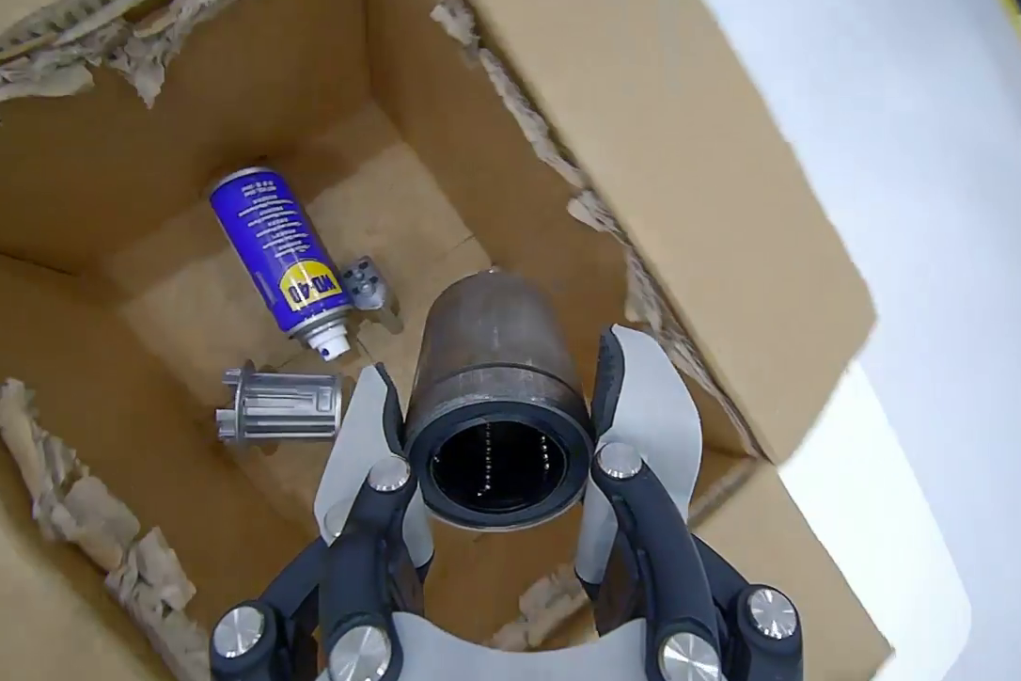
i wonder if the blue spray can is wider than 30 millimetres
Return JSON.
Answer: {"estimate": true}
The small grey block — depth, in millimeters? Return JSON.
Answer: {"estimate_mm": 297}
How long is it, the blue spray can, in millimeters? Return JSON.
Answer: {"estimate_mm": 120}
